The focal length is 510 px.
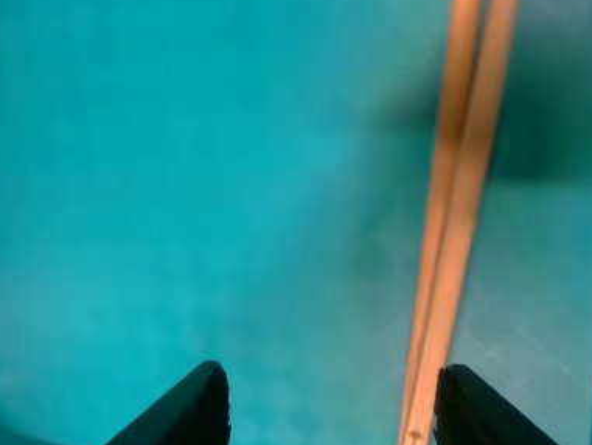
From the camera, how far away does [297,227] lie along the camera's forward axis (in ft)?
0.534

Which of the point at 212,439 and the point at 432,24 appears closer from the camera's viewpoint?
the point at 212,439

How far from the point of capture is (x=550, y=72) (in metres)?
0.121

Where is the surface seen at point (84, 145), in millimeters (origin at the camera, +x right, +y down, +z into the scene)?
(-77, -28, 189)

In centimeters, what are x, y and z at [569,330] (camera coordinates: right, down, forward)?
(7.7, 3.1, 13.8)

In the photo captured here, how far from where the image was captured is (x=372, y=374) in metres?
0.167

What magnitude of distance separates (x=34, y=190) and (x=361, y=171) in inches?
5.32

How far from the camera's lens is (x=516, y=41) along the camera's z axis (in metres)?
0.122

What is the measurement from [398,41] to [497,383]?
0.345 feet

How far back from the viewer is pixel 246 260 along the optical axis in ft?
0.572

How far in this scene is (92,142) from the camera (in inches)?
7.37

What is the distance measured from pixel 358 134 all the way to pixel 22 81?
13.1cm

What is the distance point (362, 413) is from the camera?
0.173 meters

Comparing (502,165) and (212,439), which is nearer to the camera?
(212,439)

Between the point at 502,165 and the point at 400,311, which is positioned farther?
the point at 400,311

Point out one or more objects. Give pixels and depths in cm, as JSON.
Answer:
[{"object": "chopsticks", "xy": [465, 192], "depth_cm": 13.6}]

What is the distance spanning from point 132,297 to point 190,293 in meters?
0.027

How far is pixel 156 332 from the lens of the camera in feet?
0.660
